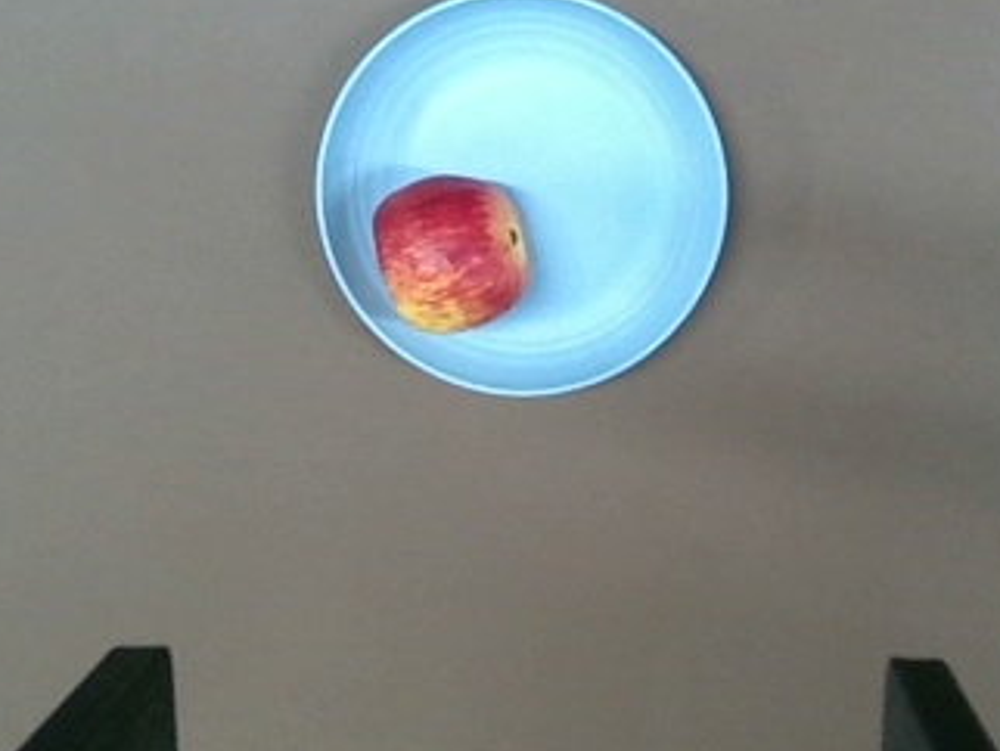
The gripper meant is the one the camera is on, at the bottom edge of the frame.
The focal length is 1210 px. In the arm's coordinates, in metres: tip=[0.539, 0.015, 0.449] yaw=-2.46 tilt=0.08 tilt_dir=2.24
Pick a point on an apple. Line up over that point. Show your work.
Apple: pixel (448, 231)
Spot straight below the gripper: (586, 251)
Error right in the image ≈ -0.060 m
Error up in the image ≈ 0.019 m
Image right, in the arm's axes = (cos(yaw), sin(yaw)) = (cos(-2.46), sin(-2.46)) = (-0.777, -0.630)
Image up, in the arm's axes = (-sin(yaw), cos(yaw)) = (0.630, -0.777)
Move = error right × image right + error up × image up = -0.060 × (-0.777, -0.630) + 0.019 × (0.630, -0.777) = (0.059, 0.023) m
New position = tip + move = (0.539, 0.015) + (0.059, 0.023) = (0.598, 0.038) m
Length of the move = √(0.059² + 0.023²) = 0.063 m
Lined up to begin with (within 0.02 m)? 0.063 ≥ 0.02, so no
